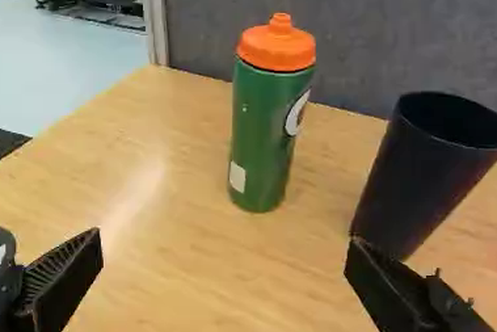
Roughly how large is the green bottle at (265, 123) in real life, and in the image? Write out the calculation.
Actual size ≈ 21.9 cm
Edges: (253, 210), (282, 14)
Size in pixels = √((282 − 253)² + (210 − 14)²) = 198 px
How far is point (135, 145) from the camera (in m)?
0.490
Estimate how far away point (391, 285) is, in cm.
13.5
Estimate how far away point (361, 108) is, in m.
0.598
